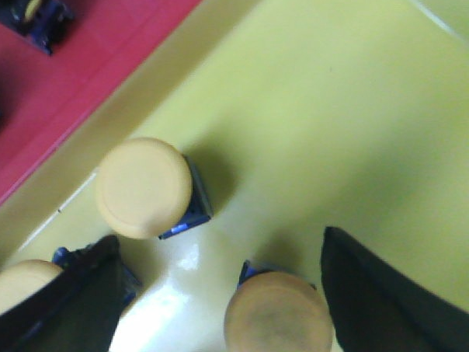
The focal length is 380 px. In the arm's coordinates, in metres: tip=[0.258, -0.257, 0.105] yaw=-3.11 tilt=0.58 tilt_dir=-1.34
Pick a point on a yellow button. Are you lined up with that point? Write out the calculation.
Yellow button: at (144, 179)
Going straight down, the gripper lands at: (249, 250)
Error right in the image ≈ -0.034 m
Error up in the image ≈ 0.030 m
Image right, in the arm's axes = (cos(yaw), sin(yaw)) = (cos(-3.11), sin(-3.11)) = (-1.000, -0.032)
Image up, in the arm's axes = (-sin(yaw), cos(yaw)) = (0.032, -1.000)
Move = error right × image right + error up × image up = -0.034 × (-1.000, -0.032) + 0.030 × (0.032, -1.000) = (0.035, -0.029) m
Target = tip + move = (0.258, -0.257) + (0.035, -0.029) = (0.293, -0.286) m
Length of the move = √(0.035² + (-0.029)²) = 0.045 m
Lined up (within 0.02 m)? 0.045 ≥ 0.02, so no
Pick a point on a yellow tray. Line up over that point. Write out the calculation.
Yellow tray: at (312, 95)
Going straight down, the gripper lands at: (249, 250)
Error right in the image ≈ 0.039 m
Error up in the image ≈ 0.086 m
Image right, in the arm's axes = (cos(yaw), sin(yaw)) = (cos(-3.11), sin(-3.11)) = (-1.000, -0.032)
Image up, in the arm's axes = (-sin(yaw), cos(yaw)) = (0.032, -1.000)
Move = error right × image right + error up × image up = 0.039 × (-1.000, -0.032) + 0.086 × (0.032, -1.000) = (-0.036, -0.087) m
Target = tip + move = (0.258, -0.257) + (-0.036, -0.087) = (0.222, -0.344) m
Length of the move = √((-0.036)² + (-0.087)²) = 0.094 m
Lined up to begin with (within 0.02 m)? 0.094 ≥ 0.02, so no
